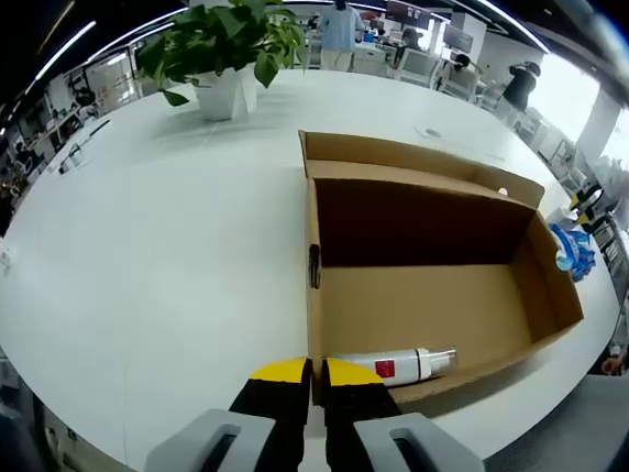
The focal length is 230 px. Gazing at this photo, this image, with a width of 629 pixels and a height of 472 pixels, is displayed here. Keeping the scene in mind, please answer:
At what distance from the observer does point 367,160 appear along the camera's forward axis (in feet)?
1.04

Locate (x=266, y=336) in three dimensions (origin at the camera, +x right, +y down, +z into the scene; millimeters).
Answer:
(-42, 87, 188)

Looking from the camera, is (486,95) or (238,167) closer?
(238,167)

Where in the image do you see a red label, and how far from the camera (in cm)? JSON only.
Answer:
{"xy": [383, 369], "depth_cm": 14.5}

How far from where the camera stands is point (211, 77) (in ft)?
1.11

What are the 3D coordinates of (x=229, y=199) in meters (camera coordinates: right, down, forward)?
(-0.112, -0.049, 0.289)

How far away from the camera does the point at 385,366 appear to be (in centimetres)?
14.6

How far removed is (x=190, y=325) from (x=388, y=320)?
0.19 m

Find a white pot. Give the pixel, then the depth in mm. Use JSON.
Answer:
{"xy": [219, 96], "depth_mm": 392}

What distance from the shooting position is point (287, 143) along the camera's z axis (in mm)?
381

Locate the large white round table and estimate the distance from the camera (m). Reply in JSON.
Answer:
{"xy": [164, 250], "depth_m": 0.236}

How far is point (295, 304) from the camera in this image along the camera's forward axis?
0.21 m

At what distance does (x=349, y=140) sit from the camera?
0.996 ft

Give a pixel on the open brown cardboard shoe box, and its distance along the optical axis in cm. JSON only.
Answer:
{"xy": [427, 244], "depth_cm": 22.6}

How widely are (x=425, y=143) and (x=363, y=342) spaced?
42.7 cm

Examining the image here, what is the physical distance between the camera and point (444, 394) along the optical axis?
153 mm

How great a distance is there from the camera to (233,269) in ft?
0.74

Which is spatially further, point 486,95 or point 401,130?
point 486,95

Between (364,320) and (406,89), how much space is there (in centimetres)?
89.9

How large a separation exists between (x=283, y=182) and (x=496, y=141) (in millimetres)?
737
